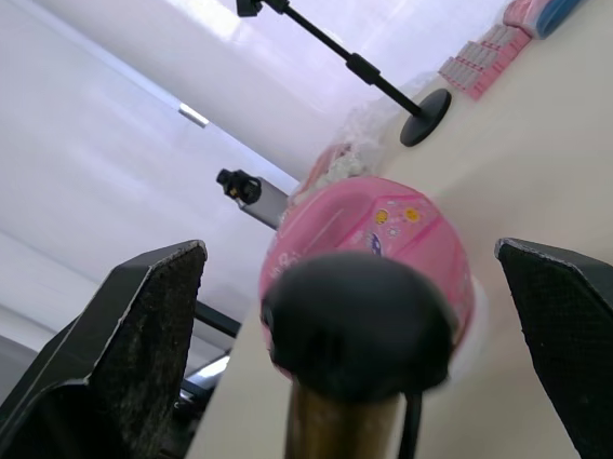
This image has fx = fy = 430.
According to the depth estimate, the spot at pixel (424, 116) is 601mm from the camera.
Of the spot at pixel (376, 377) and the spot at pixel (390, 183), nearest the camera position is the spot at pixel (376, 377).
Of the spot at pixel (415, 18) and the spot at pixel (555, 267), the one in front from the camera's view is the spot at pixel (555, 267).
